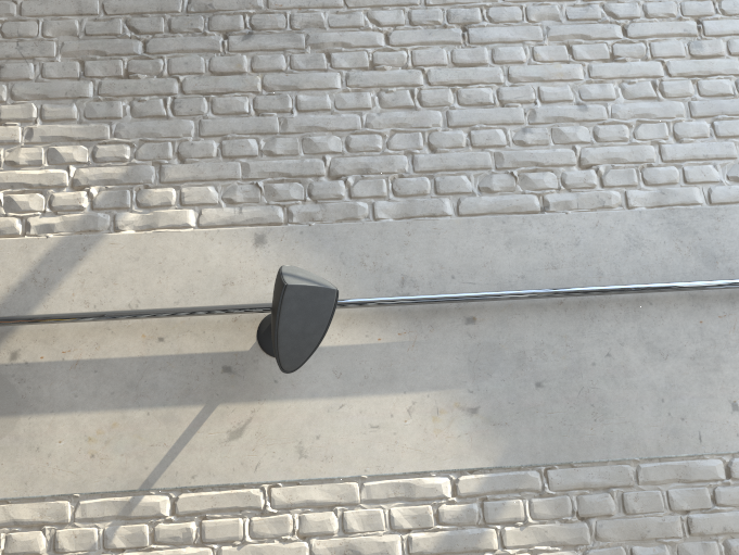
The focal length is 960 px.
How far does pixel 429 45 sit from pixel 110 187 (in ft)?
3.79

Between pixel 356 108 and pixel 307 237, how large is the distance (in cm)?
48

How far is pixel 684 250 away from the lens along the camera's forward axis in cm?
308

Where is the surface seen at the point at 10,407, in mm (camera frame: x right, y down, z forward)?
(-1038, 377, 2741)

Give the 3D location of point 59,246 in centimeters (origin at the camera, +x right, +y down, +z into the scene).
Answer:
(-95, -10, 290)

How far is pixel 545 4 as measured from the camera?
10.8 ft

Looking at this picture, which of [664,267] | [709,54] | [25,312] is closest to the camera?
[25,312]

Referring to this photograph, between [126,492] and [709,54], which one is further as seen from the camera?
[709,54]

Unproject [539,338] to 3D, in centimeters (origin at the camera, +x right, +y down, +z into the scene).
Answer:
(52, 18, 295)

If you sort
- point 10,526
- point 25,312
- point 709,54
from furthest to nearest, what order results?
1. point 709,54
2. point 25,312
3. point 10,526

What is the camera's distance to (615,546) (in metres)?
2.79

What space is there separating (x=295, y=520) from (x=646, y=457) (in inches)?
41.1

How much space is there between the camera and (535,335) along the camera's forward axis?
2.95 m

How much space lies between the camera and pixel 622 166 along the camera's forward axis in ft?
10.3

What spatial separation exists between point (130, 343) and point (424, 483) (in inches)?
37.6

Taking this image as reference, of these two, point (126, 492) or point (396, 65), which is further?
point (396, 65)

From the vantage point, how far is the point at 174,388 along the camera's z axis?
9.19ft

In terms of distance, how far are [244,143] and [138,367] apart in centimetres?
79

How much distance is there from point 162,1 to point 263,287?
1.05 meters

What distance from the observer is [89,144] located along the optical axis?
3.01 meters

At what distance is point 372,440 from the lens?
281 cm

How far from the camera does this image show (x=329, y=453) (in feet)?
9.15
